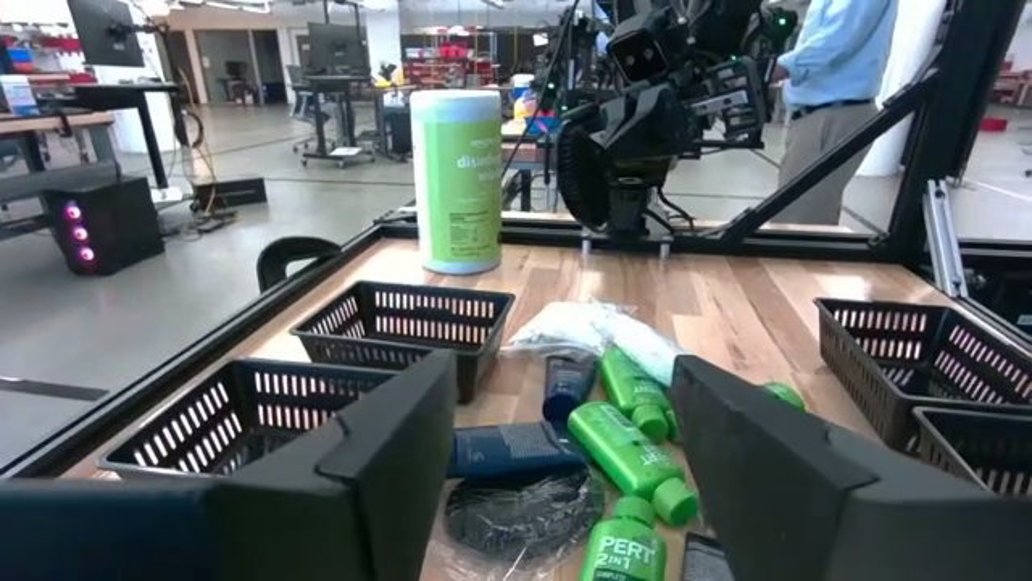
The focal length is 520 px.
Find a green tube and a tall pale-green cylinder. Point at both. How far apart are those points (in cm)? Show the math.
Green tube: pixel (647, 475), depth ≈ 30.5 cm
Tall pale-green cylinder: pixel (457, 115), depth ≈ 59.2 cm
Gap across the image ≈ 34.2 cm
Depth gap = 59.2 - 30.5 = 28.7 cm
Total distance = √(gap across the image² + depth gap²) = √(34.2² + 28.7²) = 44.6 cm
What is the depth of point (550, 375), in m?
0.422
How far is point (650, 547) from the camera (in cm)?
26.0
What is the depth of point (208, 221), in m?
3.793
